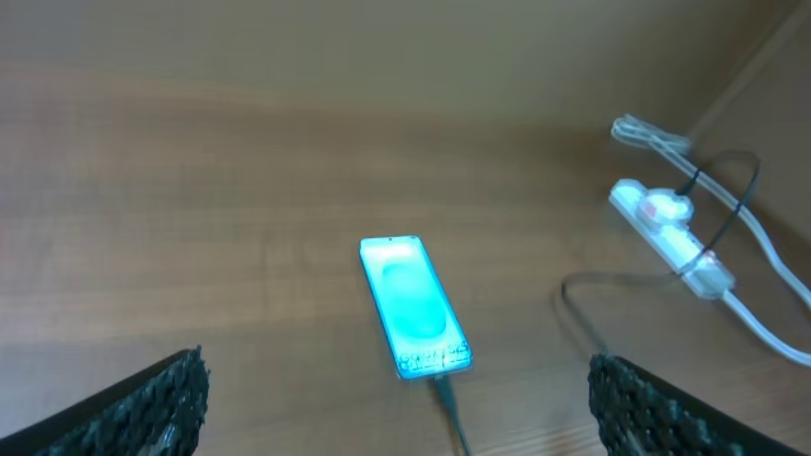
**Quick one: fingertip distance to the phone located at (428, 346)?**
~26.3 cm.

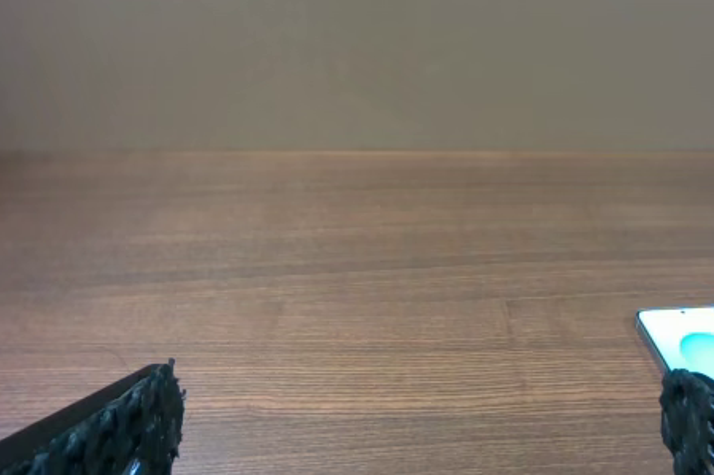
**Quick one: fingertip distance to the phone?**
~31.1 cm.

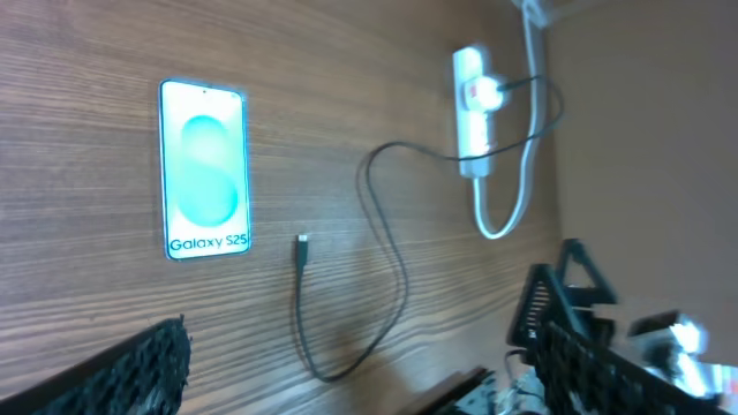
**Quick one: fingertip distance to the phone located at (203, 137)?**
~27.8 cm.

